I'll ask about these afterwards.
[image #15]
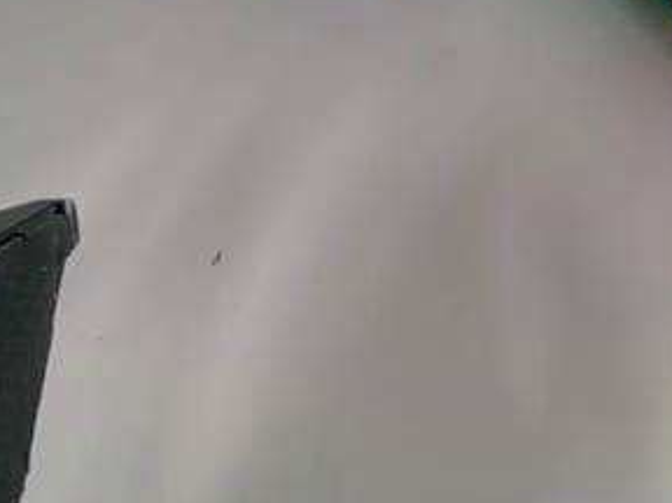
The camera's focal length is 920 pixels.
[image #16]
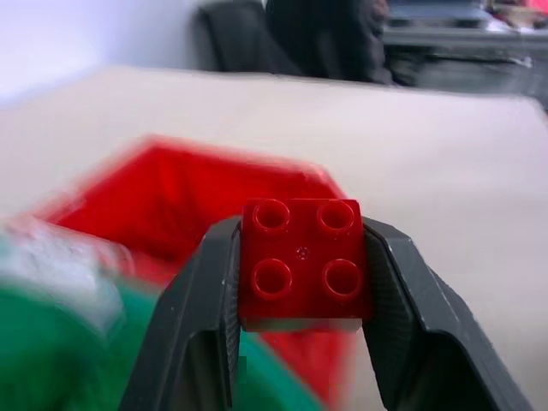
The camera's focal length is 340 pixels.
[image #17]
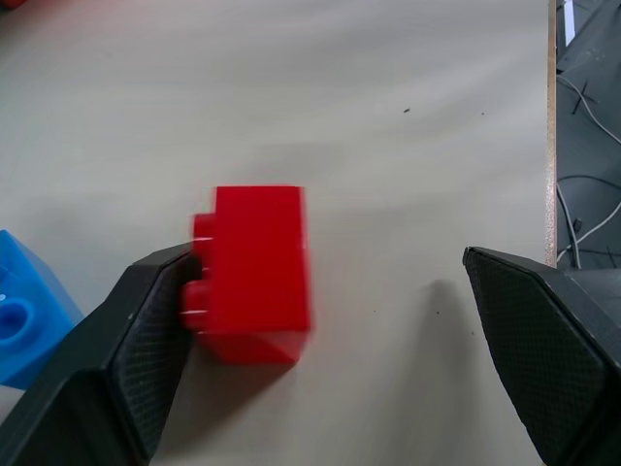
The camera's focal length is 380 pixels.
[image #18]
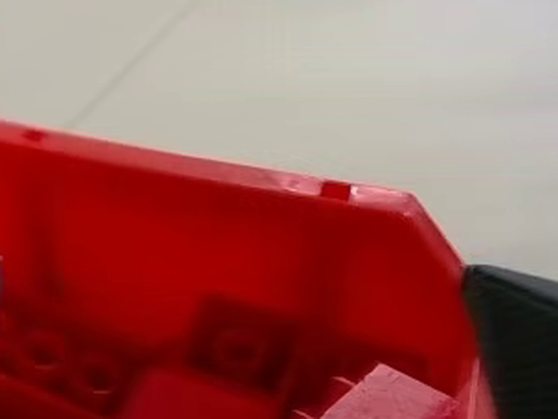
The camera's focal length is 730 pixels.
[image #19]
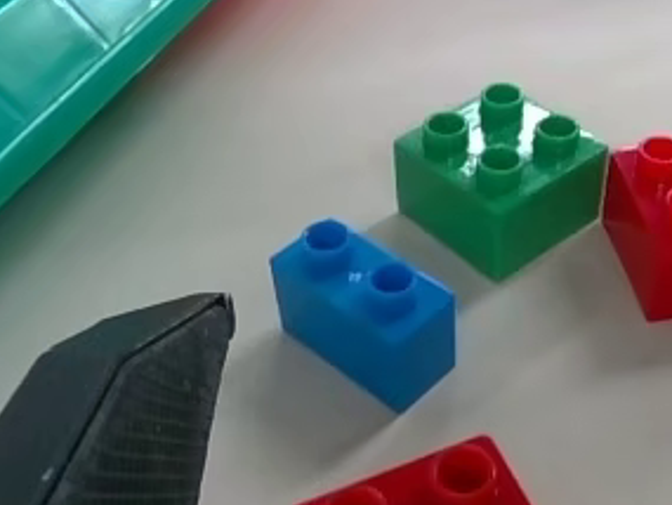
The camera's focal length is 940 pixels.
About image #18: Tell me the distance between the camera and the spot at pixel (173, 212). 0.210 metres
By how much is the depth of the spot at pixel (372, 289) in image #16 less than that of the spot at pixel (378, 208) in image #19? 0.136 metres
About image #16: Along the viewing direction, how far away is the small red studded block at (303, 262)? 0.086 metres
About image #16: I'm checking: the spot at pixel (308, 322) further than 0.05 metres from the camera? yes
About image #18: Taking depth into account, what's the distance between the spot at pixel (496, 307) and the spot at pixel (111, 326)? 0.157 metres
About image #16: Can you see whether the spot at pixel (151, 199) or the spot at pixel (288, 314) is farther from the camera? the spot at pixel (151, 199)
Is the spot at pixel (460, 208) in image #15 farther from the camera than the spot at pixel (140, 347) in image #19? yes
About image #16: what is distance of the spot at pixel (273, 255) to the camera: 0.087 metres
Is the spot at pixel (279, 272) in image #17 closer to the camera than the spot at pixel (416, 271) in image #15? yes
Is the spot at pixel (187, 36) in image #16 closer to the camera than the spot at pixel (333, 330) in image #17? no
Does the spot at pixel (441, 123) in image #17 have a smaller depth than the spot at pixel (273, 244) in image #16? no
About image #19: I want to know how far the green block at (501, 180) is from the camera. 0.184 metres
